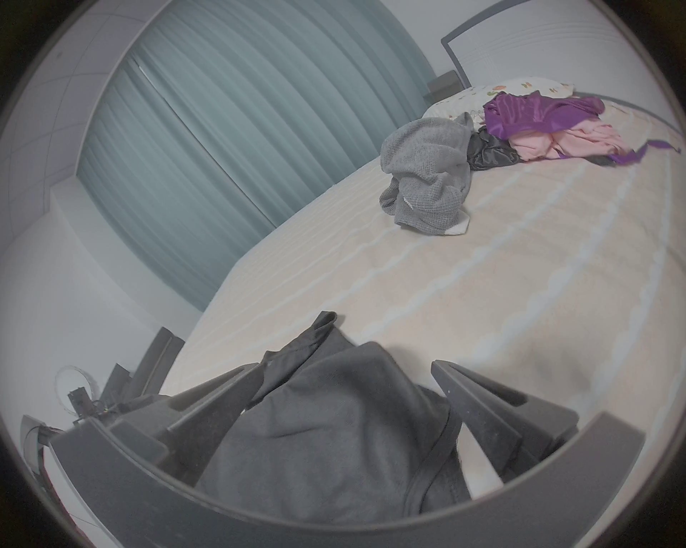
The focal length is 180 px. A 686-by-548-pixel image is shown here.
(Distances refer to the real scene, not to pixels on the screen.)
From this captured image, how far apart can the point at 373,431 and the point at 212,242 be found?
1.92 m

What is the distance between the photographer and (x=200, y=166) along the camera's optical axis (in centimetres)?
110.4

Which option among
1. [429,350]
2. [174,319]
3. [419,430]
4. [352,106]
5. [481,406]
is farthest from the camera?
[174,319]

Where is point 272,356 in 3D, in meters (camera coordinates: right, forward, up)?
(-0.089, 0.216, -0.106)

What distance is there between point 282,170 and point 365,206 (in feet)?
3.55

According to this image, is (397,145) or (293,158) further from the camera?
(293,158)

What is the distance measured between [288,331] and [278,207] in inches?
52.12

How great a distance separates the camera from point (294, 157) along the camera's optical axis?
1.17 m

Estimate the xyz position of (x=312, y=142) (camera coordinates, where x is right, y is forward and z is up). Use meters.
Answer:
(-0.210, 1.115, 0.916)

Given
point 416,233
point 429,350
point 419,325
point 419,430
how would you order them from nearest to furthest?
point 419,430 < point 429,350 < point 419,325 < point 416,233

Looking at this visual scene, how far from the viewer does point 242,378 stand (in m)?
0.07

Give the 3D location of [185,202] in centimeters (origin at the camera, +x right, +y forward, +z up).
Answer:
(-136.9, 125.5, 62.0)

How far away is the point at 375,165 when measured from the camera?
2.544 ft

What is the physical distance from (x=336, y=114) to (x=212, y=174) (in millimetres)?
1033

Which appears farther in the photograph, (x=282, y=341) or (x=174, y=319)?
(x=174, y=319)

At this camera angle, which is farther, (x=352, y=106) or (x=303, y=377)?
(x=352, y=106)

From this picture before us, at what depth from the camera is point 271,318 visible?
0.33m

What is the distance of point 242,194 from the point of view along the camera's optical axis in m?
1.29

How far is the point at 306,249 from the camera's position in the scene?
48.4 cm

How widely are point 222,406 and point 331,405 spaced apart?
0.360 feet

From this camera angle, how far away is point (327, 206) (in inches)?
28.11

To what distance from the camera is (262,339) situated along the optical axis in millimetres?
301

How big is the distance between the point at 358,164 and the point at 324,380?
1.41 m
